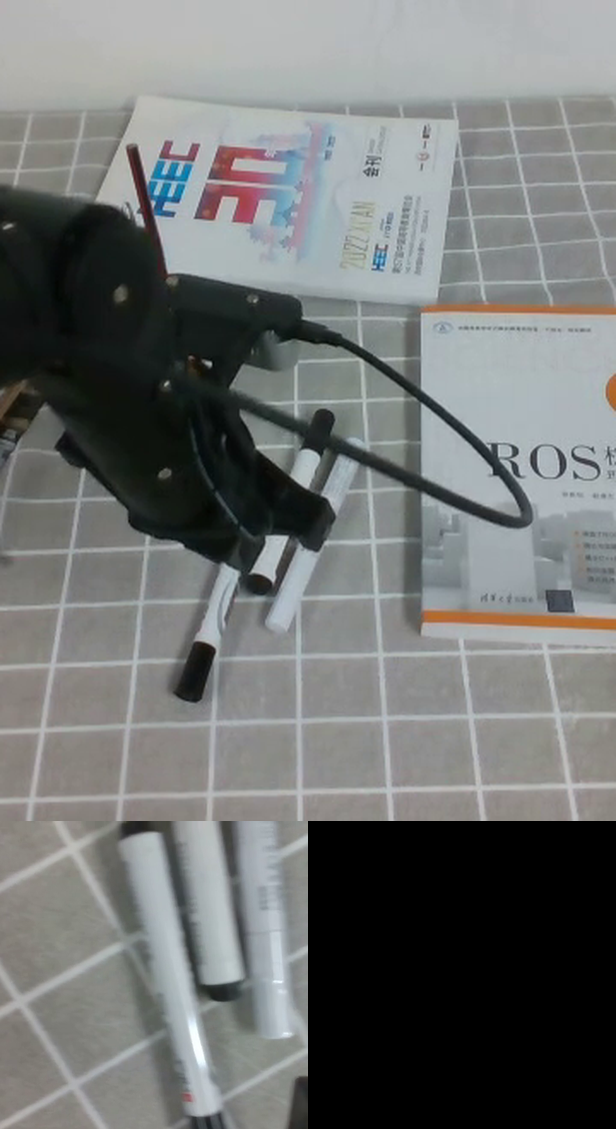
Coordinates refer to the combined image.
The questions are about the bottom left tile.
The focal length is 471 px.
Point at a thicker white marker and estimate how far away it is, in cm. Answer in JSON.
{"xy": [206, 907], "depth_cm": 17.0}
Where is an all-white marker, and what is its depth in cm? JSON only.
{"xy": [262, 930], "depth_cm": 17.6}
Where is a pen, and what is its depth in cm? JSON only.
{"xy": [172, 1000], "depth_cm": 17.7}
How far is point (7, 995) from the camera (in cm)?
18.0
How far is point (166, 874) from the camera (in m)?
0.171
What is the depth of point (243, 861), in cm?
17.2
